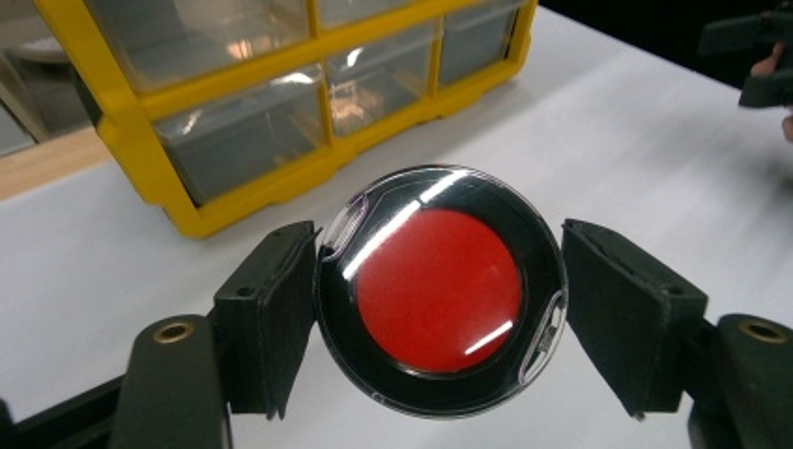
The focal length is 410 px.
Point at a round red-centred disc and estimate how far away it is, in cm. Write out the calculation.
Location: (440, 289)
Edge pixels: (384, 351), (499, 236)
Span in the image = √((499 - 384)² + (351 - 236)²) = 163 px
Physical span ≈ 3.4 cm
Depth = focal length · physical span / span in the image = 410 · 3.4 / 163 = 8.6 cm
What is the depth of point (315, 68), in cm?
28.5
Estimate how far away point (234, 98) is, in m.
0.257
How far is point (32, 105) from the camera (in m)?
1.388
